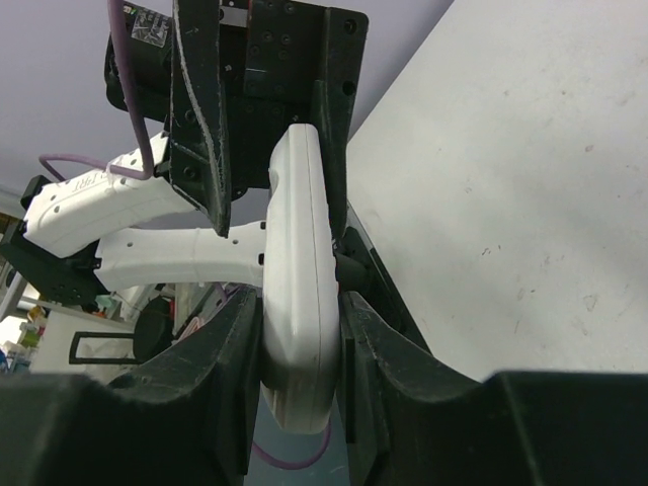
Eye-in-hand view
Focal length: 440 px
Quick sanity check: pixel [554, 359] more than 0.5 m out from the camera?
no
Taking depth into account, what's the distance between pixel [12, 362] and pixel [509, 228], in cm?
about 277.9 cm
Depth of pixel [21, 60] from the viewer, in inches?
about 22.5 in
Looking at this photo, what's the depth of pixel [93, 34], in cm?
about 57.5 cm
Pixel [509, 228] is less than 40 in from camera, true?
yes
